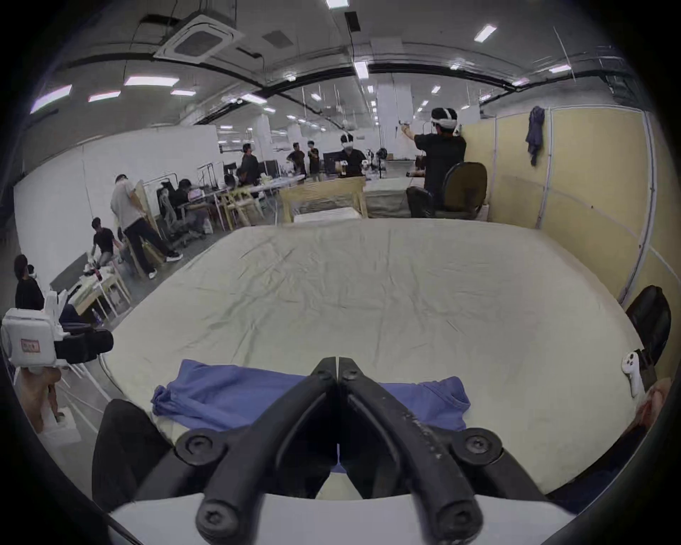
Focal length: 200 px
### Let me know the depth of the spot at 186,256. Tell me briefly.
Estimated at 2.454 m.

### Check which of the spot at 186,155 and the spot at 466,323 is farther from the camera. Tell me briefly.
The spot at 186,155 is more distant.

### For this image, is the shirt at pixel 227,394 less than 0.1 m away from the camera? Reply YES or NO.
NO

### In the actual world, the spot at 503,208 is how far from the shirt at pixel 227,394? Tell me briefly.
Best guess: 2.527 m.

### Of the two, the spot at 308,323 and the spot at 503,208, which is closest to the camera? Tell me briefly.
The spot at 308,323 is nearer.

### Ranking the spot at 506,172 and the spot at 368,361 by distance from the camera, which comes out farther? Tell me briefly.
The spot at 506,172, I'd say.

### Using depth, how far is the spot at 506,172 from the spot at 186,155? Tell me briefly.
It comes to 6.781 m.

